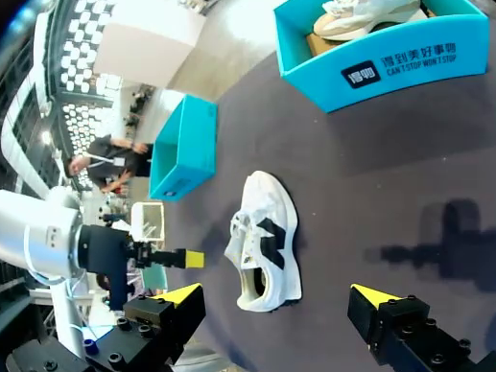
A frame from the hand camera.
Pushing the shoe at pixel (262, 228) to the shoebox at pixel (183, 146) moves it, in depth from the camera, farther
Horizontally in the image, the shoe is, relative to the shoebox, to the right.
The vertical direction in the picture that takes the shoebox to the shoe is down.
